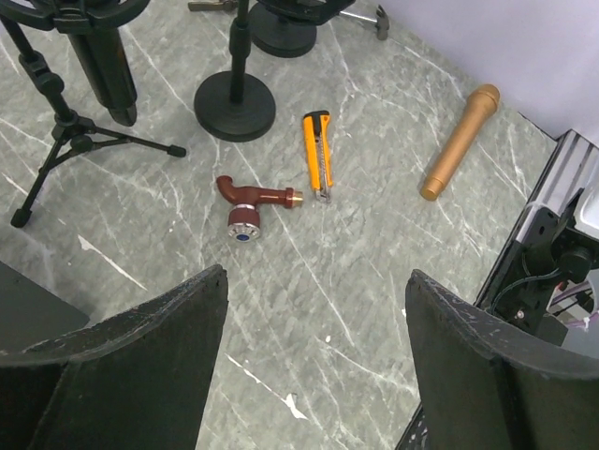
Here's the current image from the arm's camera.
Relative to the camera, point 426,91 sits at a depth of sixty-five centimetres.
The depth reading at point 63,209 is forty-eight centimetres.
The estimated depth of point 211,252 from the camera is forty-nine centimetres.
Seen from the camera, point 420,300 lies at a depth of twelve centimetres.
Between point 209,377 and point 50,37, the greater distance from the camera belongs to point 50,37.
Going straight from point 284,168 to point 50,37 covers thirty-six centimetres.
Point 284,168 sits fifty-five centimetres from the camera.
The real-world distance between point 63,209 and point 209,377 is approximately forty-three centimetres.
